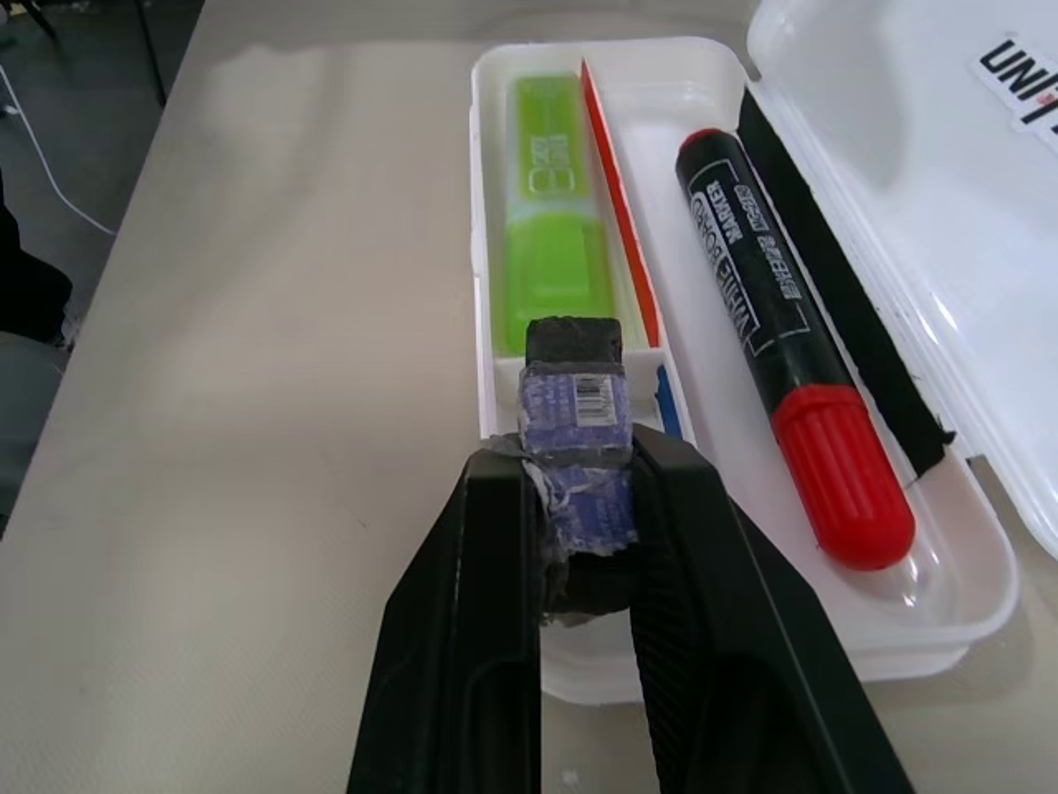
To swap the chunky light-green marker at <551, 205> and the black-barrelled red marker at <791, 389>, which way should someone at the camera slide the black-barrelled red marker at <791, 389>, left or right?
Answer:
left
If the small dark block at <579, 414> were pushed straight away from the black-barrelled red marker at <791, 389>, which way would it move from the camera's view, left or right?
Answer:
left
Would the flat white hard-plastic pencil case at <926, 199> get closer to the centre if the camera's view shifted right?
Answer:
yes
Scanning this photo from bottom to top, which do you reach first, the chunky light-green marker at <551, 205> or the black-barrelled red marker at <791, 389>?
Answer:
the black-barrelled red marker
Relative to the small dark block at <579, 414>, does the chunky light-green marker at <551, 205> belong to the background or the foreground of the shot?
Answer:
the background
